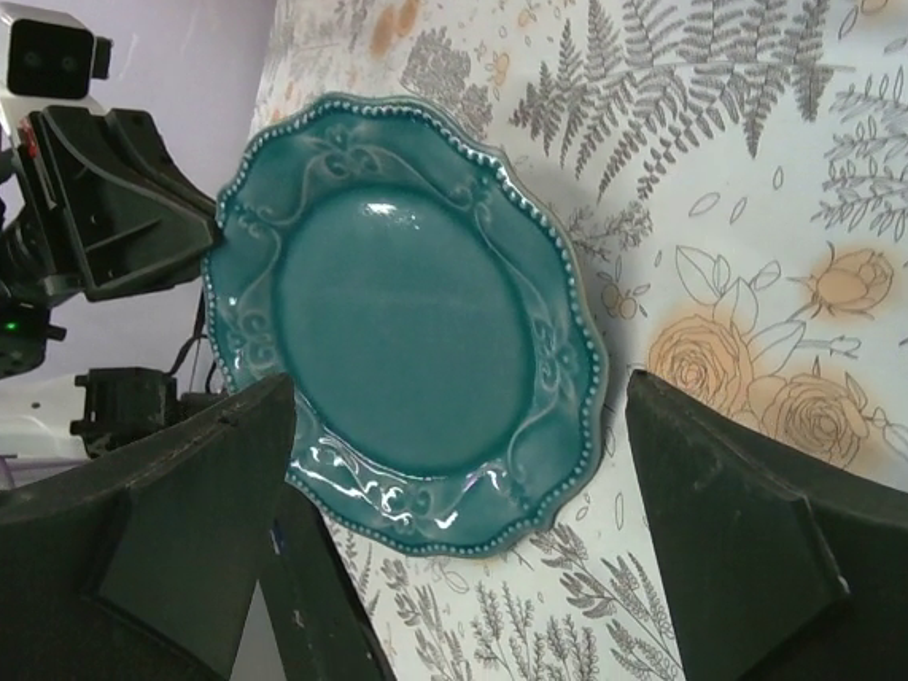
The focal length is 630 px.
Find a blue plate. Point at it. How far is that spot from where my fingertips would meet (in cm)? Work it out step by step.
Where the fingertips would meet: pixel (460, 386), depth ~ 14.9 cm
Blue plate: pixel (387, 271), depth ~ 26.1 cm
Forward = object depth - fingertip depth = 26.1 - 14.9 = 11.2 cm
Right of the fingertips ~ -3.2 cm
Down from the fingertips ~ -3.4 cm
Straight-line distance = sqrt(forward**2 + right**2 + down**2) = sqrt(11.2**2 + (-3.2)**2 + (-3.4)**2) = 12.1 cm
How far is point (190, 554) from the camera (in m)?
0.092
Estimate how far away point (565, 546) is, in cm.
24.4
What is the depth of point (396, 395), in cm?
27.0
